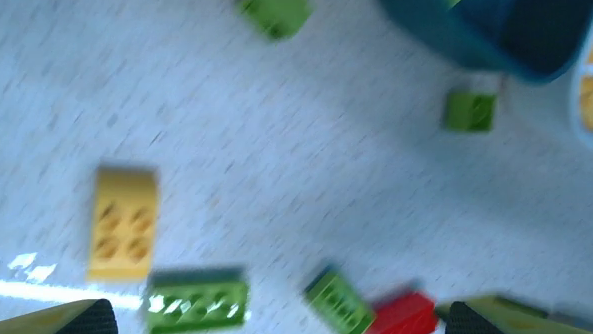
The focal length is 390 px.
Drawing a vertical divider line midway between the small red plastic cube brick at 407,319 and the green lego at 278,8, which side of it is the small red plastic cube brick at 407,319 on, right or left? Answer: right
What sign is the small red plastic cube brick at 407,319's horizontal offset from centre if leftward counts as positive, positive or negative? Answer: negative
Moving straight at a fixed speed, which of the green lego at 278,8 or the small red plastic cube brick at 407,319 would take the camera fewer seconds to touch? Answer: the green lego
